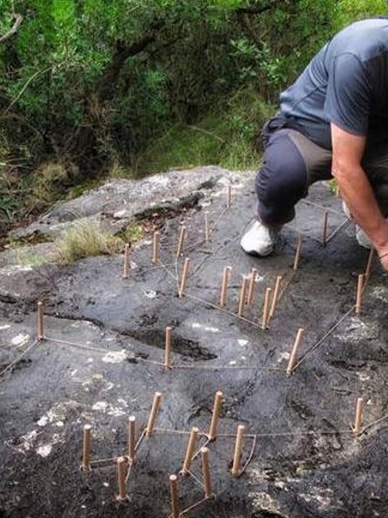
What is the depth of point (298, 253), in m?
3.557
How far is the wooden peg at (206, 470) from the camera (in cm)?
214.1
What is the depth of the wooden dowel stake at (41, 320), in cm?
294.5
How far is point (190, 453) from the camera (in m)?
2.240
